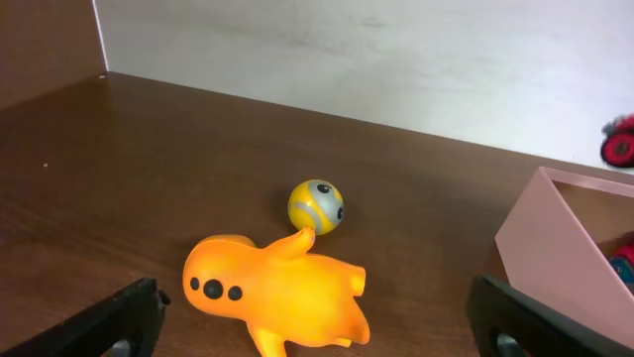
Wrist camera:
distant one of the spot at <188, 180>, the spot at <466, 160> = spot at <466, 160>
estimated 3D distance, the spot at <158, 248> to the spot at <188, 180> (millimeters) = 110
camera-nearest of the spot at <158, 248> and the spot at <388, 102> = spot at <158, 248>
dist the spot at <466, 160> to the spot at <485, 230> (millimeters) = 176
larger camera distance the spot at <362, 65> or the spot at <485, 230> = spot at <362, 65>
